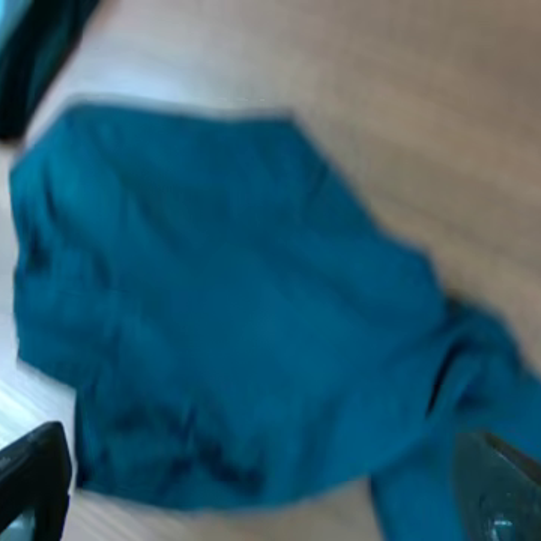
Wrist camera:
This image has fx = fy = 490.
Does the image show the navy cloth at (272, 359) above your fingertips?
yes
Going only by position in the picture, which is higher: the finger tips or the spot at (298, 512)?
the finger tips
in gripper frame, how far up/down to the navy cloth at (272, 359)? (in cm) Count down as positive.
13.1
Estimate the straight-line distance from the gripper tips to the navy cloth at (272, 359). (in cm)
25.3
